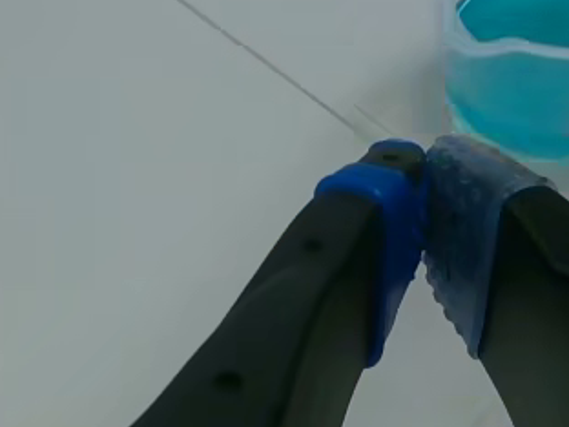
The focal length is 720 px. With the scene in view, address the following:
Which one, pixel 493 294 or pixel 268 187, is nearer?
pixel 493 294

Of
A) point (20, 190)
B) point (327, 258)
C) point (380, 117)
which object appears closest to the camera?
point (327, 258)

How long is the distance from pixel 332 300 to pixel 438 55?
23.8 cm

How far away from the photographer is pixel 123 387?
28.8 cm

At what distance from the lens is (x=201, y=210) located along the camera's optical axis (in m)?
0.306

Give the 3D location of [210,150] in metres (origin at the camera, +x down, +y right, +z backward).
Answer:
(-0.028, -0.031, -0.315)

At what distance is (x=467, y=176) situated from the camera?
0.371 ft

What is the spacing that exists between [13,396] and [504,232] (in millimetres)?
247

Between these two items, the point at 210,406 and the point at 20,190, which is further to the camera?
the point at 20,190

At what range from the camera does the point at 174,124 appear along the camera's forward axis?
323 mm

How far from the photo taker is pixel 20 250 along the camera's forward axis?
0.319 meters

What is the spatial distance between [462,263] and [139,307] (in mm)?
203

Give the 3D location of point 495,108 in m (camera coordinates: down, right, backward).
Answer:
(-0.039, 0.078, -0.257)

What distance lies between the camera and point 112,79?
33.9 centimetres

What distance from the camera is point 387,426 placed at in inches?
10.22

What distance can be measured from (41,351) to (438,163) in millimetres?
225

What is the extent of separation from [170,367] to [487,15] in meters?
0.186

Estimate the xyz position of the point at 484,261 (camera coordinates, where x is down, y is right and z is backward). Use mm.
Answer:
(7, 31, -109)

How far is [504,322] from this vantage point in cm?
10.4

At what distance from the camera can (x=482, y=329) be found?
4.49 inches

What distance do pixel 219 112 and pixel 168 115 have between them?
24 millimetres

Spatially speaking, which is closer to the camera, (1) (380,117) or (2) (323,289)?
(2) (323,289)

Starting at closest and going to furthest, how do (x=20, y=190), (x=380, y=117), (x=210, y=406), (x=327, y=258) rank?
1. (x=210, y=406)
2. (x=327, y=258)
3. (x=380, y=117)
4. (x=20, y=190)
